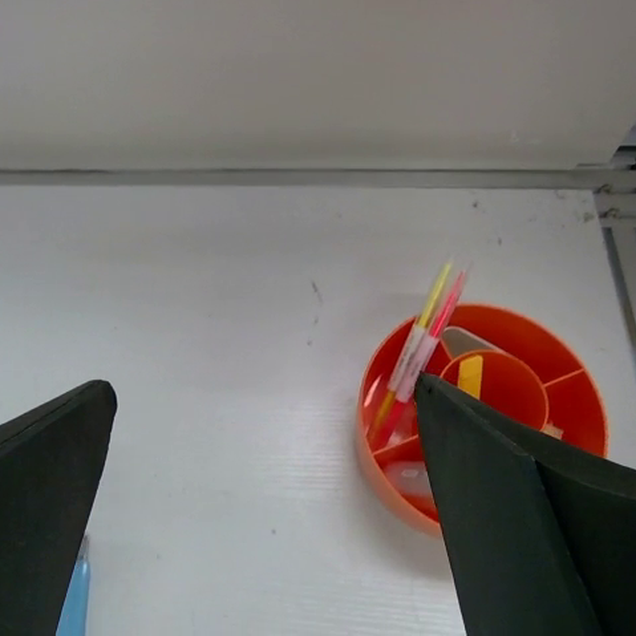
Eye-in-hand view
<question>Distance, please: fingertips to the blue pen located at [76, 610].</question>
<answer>31.7 cm</answer>
